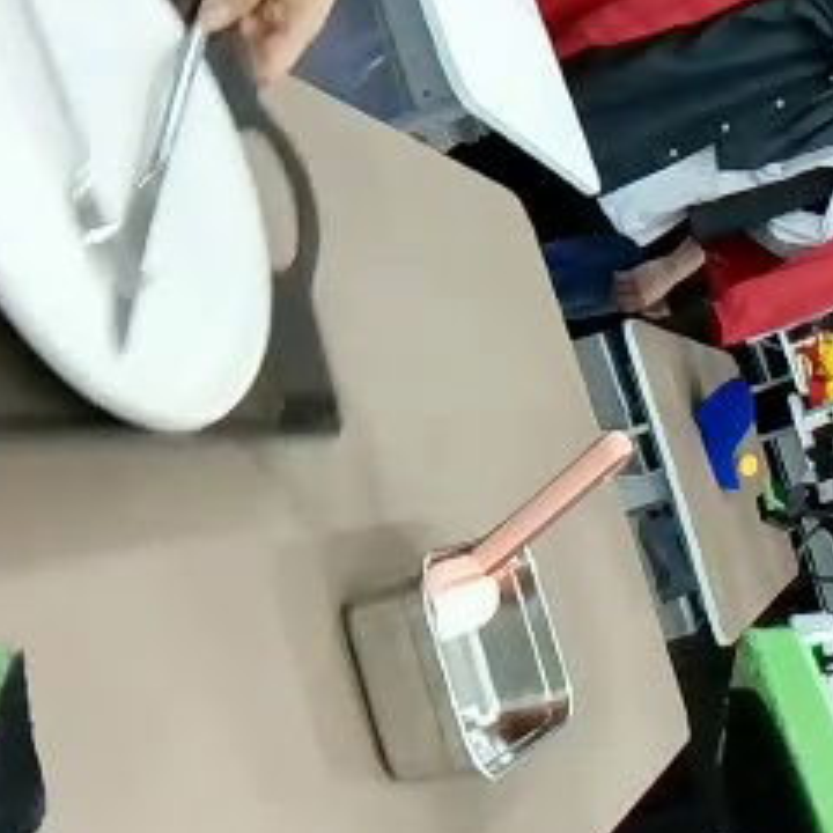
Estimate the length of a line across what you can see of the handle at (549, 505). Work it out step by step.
True size ≈ 10.6 cm
Opposite edges: (484, 562), (628, 437)
Size in the image = sqrt((628 - 484)^2 + (562 - 437)^2) = 191 px
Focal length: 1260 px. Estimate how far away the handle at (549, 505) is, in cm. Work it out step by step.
Distance from the camera = focal length * true size / size in the image = 1260 * 10.6 / 191 = 69.9 cm
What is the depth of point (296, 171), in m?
0.814
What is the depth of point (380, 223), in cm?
91.6
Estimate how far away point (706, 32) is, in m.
2.032
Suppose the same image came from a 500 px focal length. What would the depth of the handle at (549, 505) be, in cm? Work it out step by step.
Distance from the camera = focal length * true size / size in the image = 500 * 10.6 / 191 = 27.7 cm
